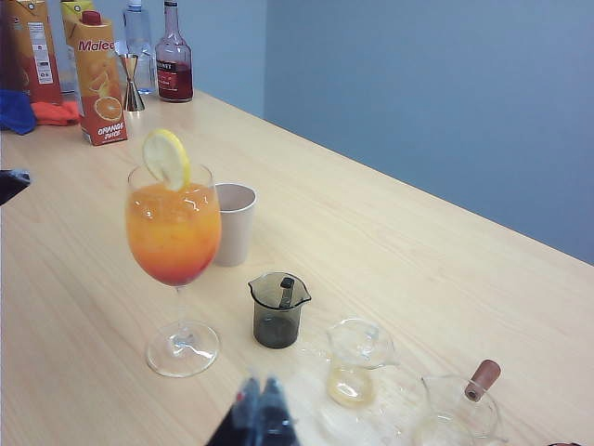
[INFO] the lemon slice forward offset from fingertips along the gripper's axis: 268mm
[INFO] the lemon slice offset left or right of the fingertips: Left 113mm
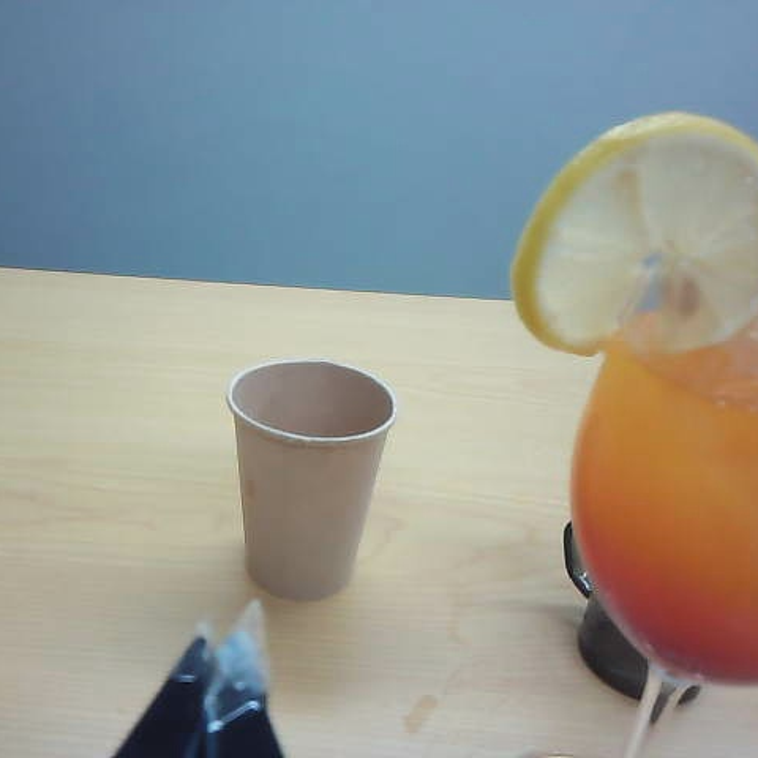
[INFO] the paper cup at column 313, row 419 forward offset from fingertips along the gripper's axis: 232mm
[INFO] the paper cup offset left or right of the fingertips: Right 22mm
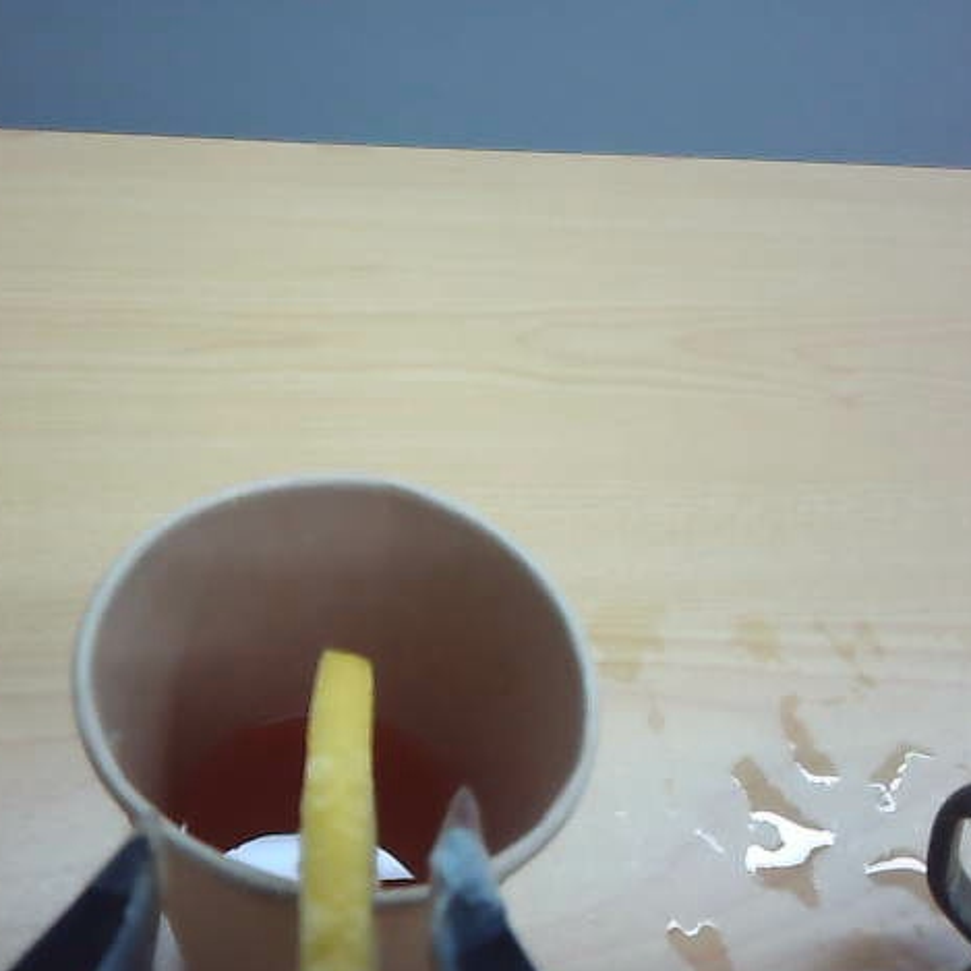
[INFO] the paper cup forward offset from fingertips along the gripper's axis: 70mm
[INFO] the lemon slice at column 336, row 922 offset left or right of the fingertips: Right 5mm
